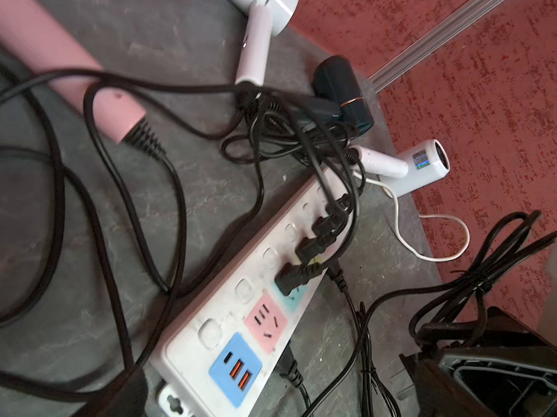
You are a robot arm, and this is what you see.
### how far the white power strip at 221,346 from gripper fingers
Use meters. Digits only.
0.110

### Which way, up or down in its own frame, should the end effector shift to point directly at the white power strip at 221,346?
down

